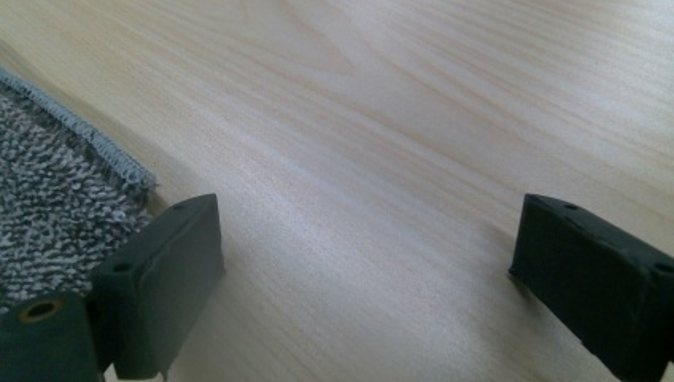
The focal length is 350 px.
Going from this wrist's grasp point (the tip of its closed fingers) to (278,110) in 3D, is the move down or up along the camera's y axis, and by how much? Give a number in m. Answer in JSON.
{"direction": "up", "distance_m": 0.036}

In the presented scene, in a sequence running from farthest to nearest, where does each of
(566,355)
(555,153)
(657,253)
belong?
1. (555,153)
2. (566,355)
3. (657,253)

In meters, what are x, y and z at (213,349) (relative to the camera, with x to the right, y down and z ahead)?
(-0.032, 0.041, 0.090)

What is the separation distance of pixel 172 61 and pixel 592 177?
0.527 feet

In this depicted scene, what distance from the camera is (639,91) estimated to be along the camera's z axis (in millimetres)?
129

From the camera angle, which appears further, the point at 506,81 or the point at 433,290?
the point at 506,81

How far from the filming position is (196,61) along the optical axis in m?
0.140

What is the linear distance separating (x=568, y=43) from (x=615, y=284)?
0.398ft

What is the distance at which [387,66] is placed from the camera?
0.137m

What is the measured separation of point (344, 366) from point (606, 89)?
0.137 metres

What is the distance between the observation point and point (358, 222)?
10.6 cm

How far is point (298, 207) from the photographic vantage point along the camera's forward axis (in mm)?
108

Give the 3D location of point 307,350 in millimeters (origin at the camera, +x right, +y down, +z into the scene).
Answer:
(-7, 42, 89)

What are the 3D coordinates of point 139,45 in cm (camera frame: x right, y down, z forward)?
(-8.4, -6.1, 14.5)

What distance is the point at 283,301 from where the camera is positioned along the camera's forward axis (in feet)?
0.312

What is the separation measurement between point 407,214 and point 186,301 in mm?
66

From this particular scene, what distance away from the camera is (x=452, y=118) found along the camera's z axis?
4.89 inches

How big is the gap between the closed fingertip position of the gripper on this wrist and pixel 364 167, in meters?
0.014

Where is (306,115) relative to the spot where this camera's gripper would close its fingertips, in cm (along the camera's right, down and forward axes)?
(-2.0, -3.4, 1.4)

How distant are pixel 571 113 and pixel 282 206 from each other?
0.109 m

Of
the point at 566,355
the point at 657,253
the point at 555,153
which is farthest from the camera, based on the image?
the point at 555,153

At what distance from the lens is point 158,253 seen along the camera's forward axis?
58mm

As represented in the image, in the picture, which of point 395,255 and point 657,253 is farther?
point 395,255

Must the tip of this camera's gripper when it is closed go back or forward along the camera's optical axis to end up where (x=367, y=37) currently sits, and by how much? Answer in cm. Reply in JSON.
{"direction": "forward", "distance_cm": 3.3}

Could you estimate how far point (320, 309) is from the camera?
0.094m

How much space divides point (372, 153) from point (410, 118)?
0.069 ft

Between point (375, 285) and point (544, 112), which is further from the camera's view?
point (544, 112)
